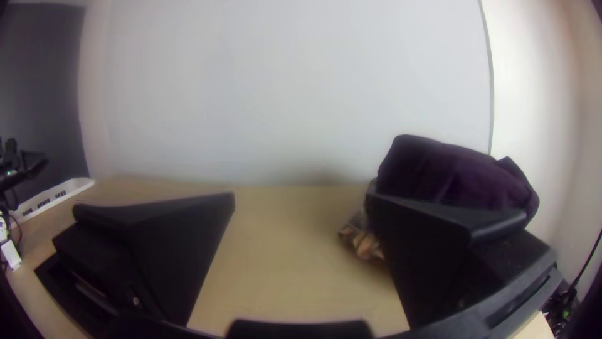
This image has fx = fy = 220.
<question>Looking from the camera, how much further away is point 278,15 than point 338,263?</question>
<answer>Approx. 33.3 centimeters.</answer>
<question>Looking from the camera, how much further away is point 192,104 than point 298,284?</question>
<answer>Approx. 49.3 centimeters.</answer>
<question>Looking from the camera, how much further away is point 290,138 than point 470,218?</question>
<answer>Approx. 65.5 centimeters.</answer>
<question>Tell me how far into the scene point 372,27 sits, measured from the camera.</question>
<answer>Approx. 57.5 centimeters.</answer>
